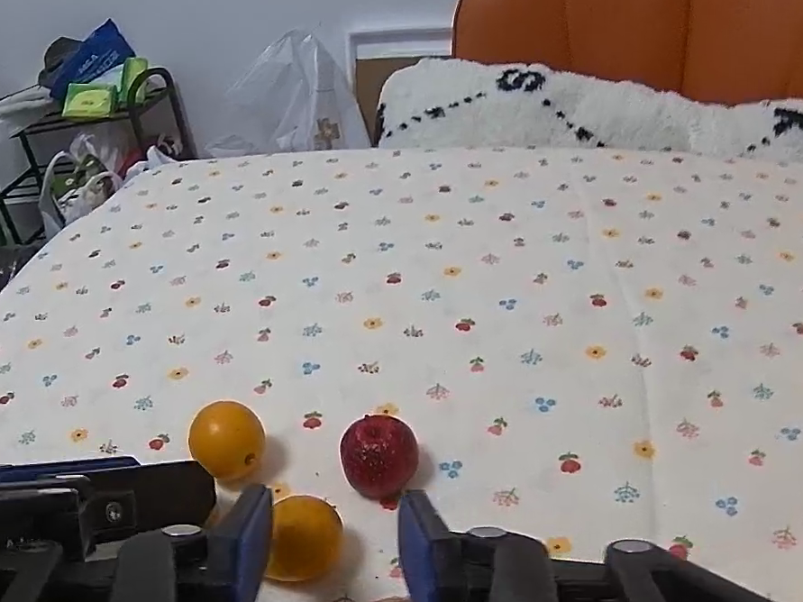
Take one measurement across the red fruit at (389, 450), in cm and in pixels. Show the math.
Actual size ≈ 2.4 cm
Edges: (343, 471), (415, 440)
Size in the image = √((415 − 343)² + (471 − 440)²) = 78 px
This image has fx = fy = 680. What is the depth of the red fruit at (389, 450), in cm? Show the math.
Distance from the camera = focal length × actual size / size in the image = 680 × 2.4 / 78 = 20.9 cm
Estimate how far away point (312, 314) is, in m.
0.286
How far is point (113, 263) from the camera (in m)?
0.353
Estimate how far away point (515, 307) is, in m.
0.267
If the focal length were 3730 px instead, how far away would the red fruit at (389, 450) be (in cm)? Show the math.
Distance from the camera = focal length × actual size / size in the image = 3730 × 2.4 / 78 = 114.8 cm
